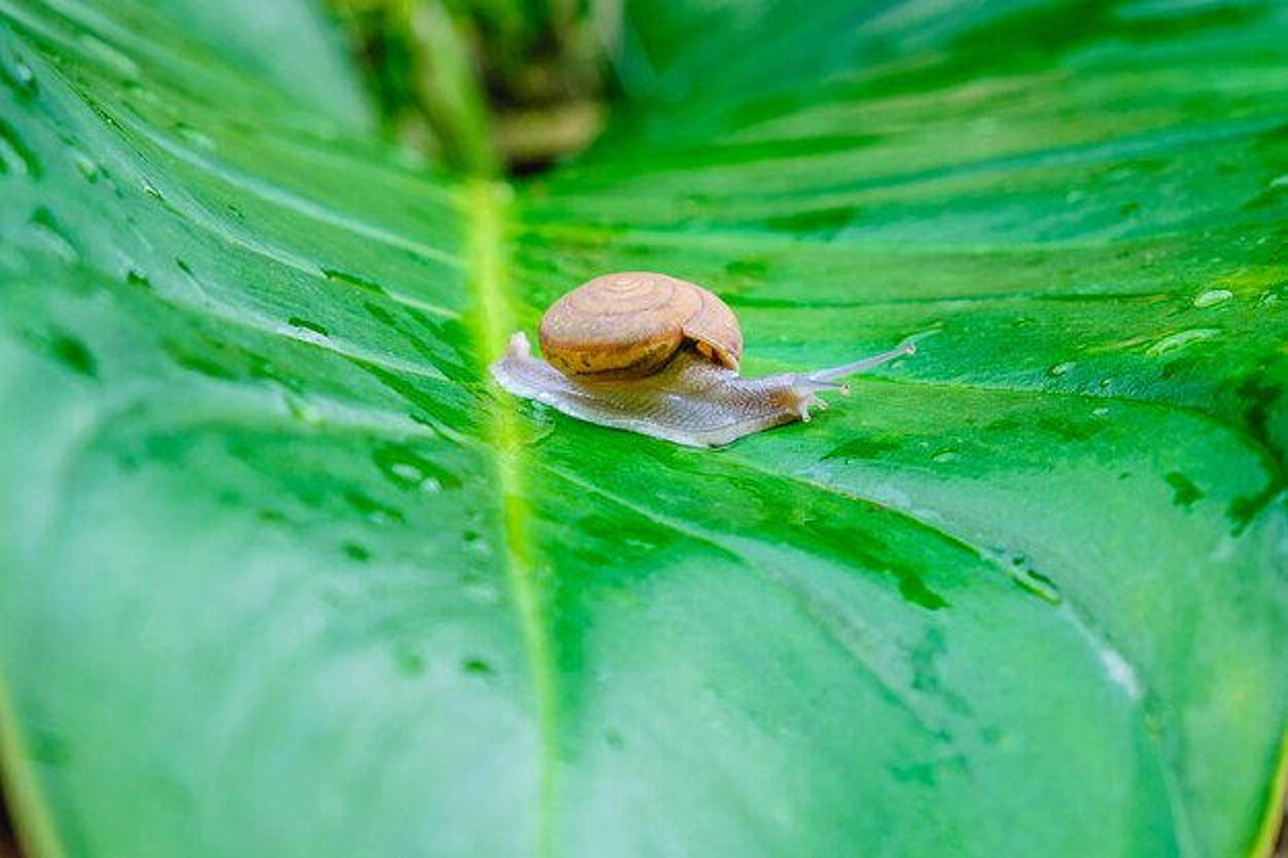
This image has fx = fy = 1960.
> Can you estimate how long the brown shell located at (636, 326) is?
0.024m
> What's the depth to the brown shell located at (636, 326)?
0.240m
